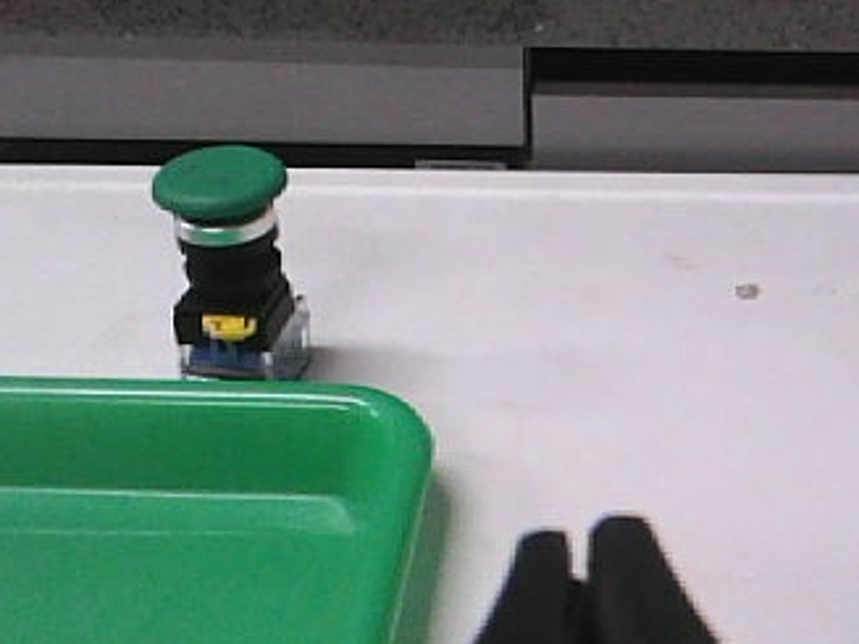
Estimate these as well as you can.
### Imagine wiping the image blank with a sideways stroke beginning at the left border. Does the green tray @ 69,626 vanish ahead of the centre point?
yes

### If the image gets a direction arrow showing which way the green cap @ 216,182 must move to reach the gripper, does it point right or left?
right

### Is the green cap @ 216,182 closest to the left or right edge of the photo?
left

